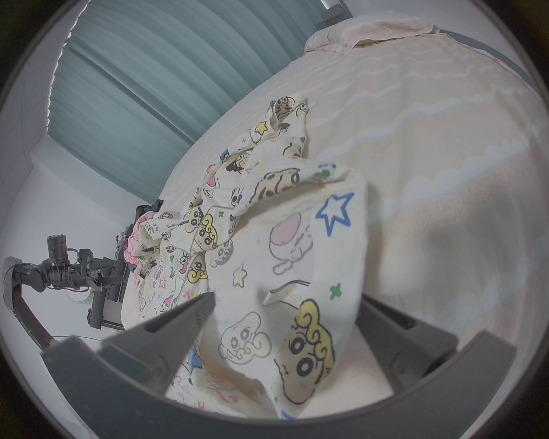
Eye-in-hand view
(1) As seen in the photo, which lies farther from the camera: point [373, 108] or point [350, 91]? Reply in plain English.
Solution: I'd go with point [350, 91].
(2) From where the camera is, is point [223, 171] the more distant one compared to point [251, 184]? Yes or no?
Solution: yes
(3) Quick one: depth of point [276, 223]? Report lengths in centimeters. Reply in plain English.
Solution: 12.4 centimeters from the camera.
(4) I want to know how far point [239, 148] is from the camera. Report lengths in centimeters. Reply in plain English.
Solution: I'd estimate 22.1 centimeters.
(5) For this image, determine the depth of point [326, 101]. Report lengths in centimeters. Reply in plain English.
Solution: Approximately 18.7 centimeters.
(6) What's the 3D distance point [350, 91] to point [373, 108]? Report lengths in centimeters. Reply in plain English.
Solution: Somewhere around 7.7 centimeters.
